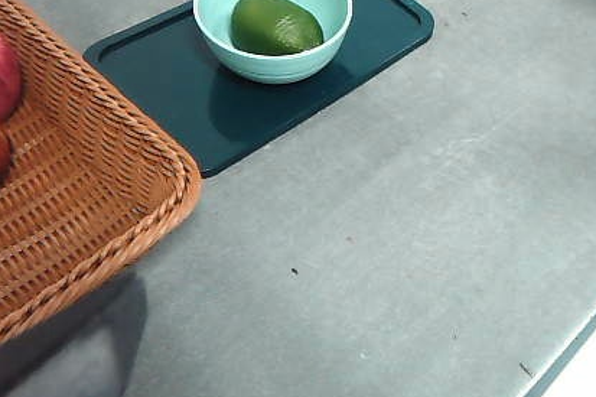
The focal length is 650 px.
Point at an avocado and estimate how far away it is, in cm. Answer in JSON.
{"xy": [272, 25], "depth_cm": 50.8}
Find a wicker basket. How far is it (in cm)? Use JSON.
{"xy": [101, 184], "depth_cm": 45.2}
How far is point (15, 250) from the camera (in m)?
0.414
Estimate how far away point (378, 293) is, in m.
0.429
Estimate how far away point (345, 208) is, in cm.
46.8
